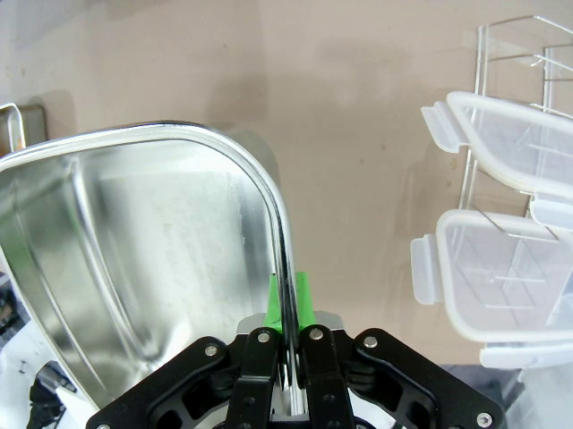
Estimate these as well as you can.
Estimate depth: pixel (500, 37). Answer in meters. 0.248 m
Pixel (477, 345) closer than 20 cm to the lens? no
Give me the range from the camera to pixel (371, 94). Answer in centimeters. 30.1 cm
